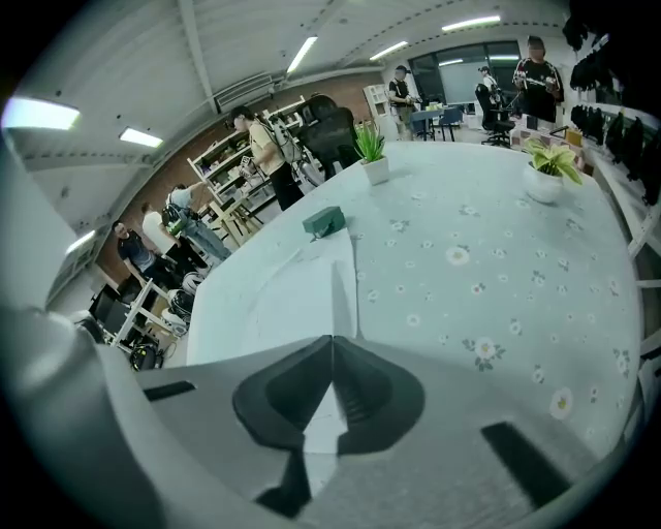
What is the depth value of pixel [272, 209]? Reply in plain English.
Roughly 3260 millimeters.

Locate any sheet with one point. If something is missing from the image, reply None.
[279, 289]

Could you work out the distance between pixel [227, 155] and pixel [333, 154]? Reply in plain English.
That's roughly 3360 millimeters.

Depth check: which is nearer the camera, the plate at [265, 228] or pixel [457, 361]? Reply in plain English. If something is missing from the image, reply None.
None

